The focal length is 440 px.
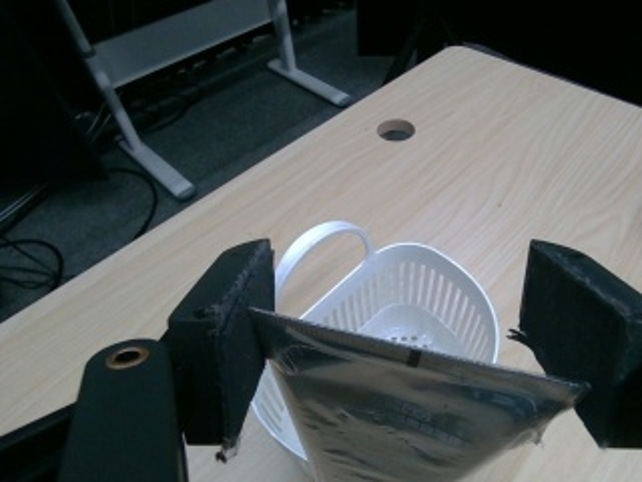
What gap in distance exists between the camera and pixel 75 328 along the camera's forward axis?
421 mm

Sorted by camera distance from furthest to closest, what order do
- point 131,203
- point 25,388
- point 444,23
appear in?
1. point 131,203
2. point 444,23
3. point 25,388

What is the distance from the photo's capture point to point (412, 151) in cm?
53.6

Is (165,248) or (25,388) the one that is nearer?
(25,388)

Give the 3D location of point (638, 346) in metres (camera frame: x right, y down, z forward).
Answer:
(0.049, 0.016, 0.063)

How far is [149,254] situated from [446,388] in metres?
0.45

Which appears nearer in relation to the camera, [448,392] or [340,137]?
[448,392]

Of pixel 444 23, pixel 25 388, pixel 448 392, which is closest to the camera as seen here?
pixel 448 392

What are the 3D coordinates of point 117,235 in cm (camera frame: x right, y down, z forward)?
(-64.8, -1.6, 145.9)

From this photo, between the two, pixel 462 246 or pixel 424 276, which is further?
pixel 462 246

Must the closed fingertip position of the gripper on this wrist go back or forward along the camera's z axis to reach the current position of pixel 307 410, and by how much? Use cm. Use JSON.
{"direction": "back", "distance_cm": 2.2}

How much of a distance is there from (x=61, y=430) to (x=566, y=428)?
0.35 metres

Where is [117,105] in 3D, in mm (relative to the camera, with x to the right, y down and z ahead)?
(-690, -462, 1549)

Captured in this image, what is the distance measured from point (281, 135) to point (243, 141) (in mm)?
147

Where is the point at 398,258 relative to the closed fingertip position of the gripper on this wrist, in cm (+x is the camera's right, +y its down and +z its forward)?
(3.7, 0.5, 20.4)

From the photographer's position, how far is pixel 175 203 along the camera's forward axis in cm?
152.4

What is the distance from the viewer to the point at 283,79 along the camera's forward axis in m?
1.98

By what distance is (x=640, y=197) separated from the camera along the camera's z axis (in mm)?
445

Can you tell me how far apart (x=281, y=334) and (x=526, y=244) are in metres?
0.41

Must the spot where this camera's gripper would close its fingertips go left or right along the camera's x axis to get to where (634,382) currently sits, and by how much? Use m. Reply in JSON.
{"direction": "right", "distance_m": 0.030}

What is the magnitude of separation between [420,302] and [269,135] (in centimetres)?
147.0

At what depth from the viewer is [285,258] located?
24.5cm

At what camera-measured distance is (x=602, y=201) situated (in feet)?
1.47

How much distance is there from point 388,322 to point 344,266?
0.09 m

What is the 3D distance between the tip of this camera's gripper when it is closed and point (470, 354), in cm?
23.6

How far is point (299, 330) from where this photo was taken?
0.07 m

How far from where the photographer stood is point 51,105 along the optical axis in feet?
4.05
